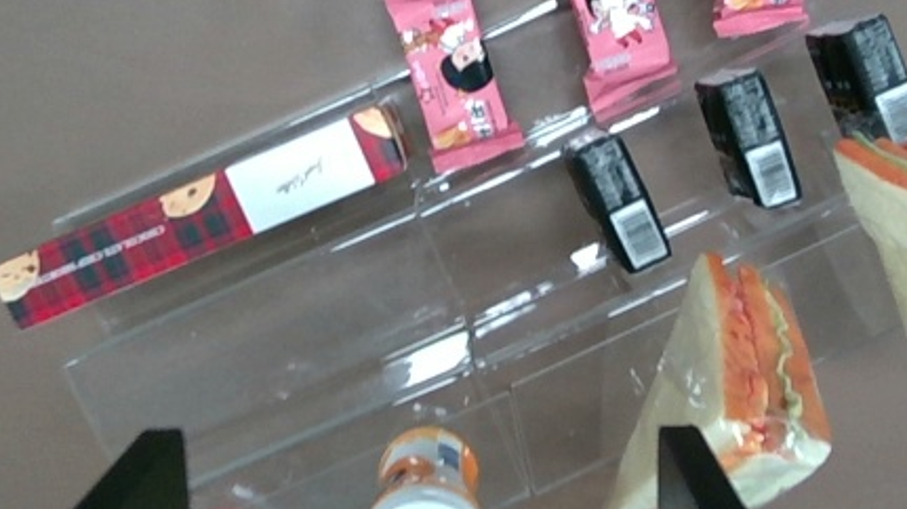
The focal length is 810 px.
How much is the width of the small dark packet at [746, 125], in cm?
about 3.6 cm
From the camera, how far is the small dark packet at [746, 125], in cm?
about 41.8 cm
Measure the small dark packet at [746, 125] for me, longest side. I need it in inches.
about 3.0 in
